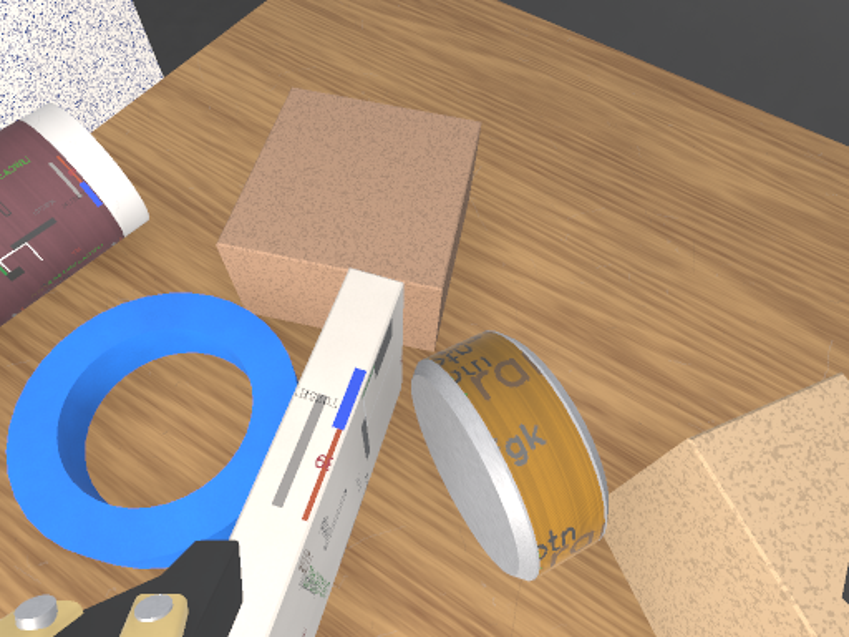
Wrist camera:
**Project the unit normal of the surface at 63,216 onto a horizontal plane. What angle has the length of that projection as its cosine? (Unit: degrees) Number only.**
26

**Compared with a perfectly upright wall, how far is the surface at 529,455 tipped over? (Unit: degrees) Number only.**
72

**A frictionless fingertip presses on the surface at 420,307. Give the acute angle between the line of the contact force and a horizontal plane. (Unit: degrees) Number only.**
0

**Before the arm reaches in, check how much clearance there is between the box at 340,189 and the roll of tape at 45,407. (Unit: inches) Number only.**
0.3

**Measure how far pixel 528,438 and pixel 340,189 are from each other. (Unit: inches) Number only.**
5.5

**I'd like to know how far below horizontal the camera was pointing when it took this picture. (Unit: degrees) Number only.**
61

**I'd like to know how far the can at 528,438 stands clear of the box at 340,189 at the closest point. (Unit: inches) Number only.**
0.8

